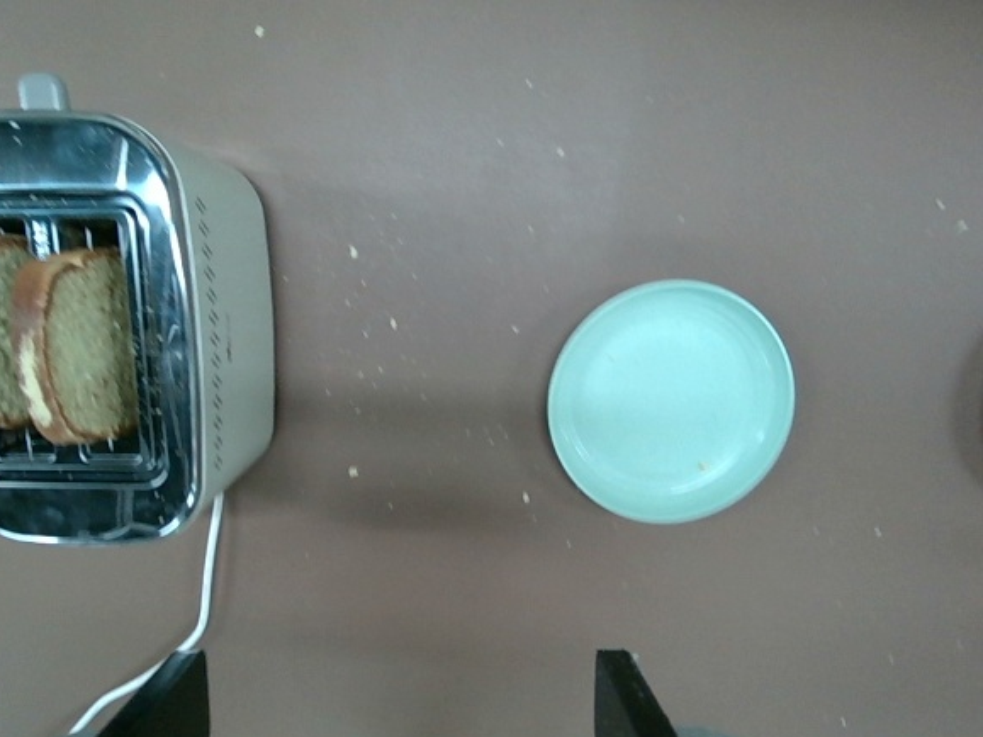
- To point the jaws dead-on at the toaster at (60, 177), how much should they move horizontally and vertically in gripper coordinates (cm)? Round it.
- The sideways and vertical offset from the gripper's axis to the toaster at (60, 177) is 19cm to the left and 17cm up.
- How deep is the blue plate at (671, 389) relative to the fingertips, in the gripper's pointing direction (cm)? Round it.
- The gripper's remaining advance to be level with the blue plate at (671, 389) is 38cm.
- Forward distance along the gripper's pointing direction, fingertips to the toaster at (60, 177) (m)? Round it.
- The toaster at (60, 177) lies ahead of the gripper tips, along the gripper axis, by 0.20m.
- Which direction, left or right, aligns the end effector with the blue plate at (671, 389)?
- With the gripper as reference, the blue plate at (671, 389) sits to the right.
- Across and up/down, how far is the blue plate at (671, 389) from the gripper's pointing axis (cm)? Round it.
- To center the blue plate at (671, 389) on the tool axis, the gripper moves 20cm to the right and 5cm up.
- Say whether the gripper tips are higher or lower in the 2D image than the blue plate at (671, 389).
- The gripper tips are lower in the 2D image.
